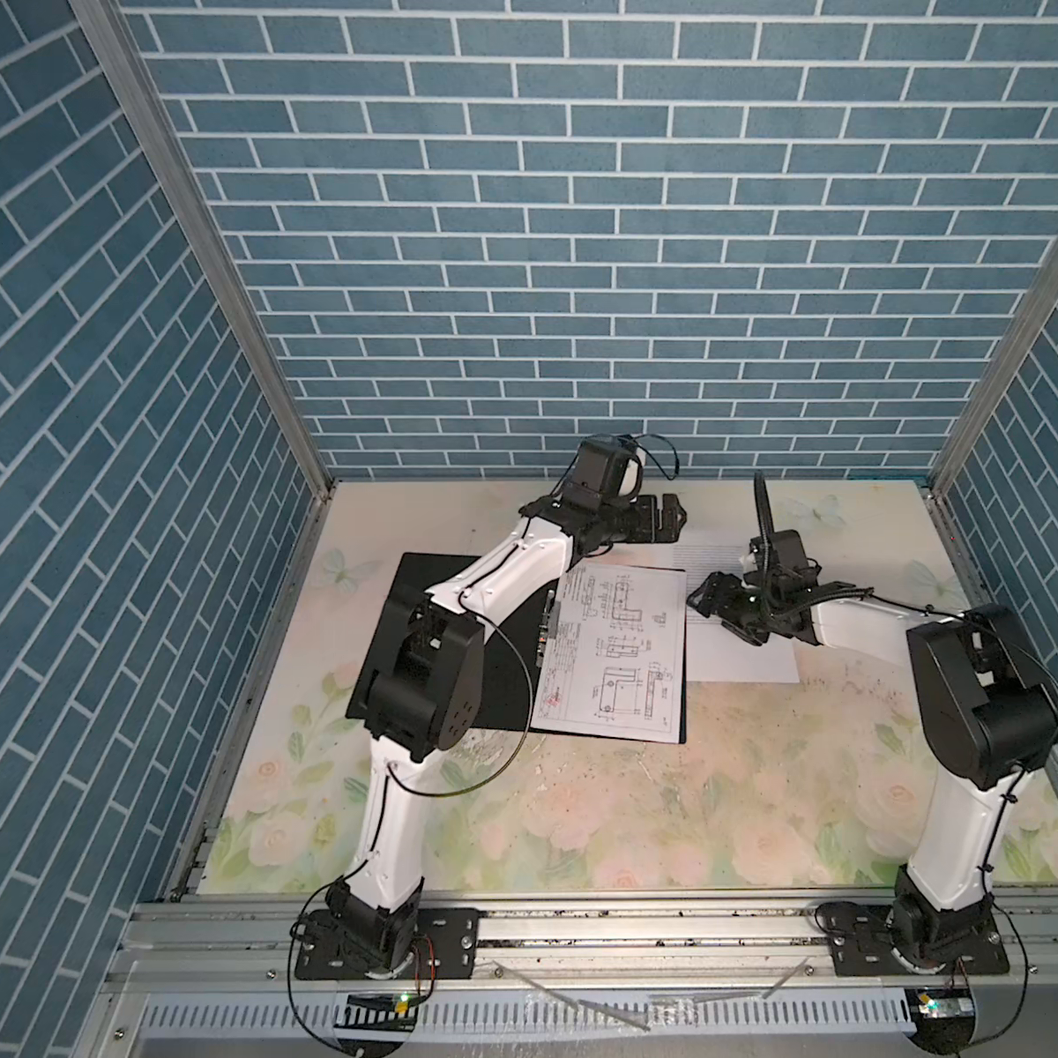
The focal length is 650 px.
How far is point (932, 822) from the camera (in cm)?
61.9
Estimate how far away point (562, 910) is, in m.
0.78
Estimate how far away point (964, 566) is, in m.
1.19
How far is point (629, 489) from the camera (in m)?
1.24
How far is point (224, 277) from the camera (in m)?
0.93
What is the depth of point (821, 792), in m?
0.87
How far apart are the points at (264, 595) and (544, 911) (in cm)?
67.7
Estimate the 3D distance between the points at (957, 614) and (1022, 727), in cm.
10.3
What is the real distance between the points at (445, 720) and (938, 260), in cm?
92.8
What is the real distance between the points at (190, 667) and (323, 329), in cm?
54.4
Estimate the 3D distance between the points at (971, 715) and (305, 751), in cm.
82.8
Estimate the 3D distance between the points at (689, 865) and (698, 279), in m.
0.81
